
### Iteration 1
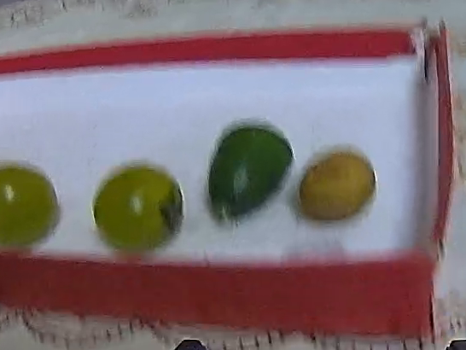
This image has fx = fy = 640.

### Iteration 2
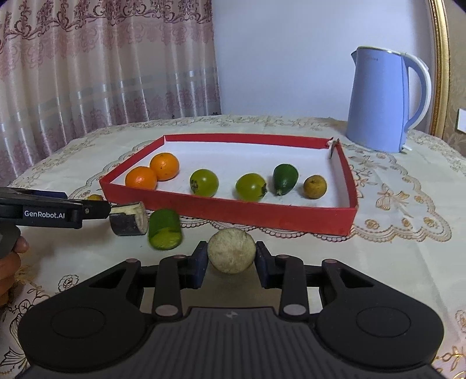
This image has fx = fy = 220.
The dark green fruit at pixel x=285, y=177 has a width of 3.1 centimeters.
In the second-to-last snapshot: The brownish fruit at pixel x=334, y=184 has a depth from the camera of 23.4 centimeters.
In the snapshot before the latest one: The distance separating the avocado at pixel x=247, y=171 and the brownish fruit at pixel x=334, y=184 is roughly 3.6 centimeters.
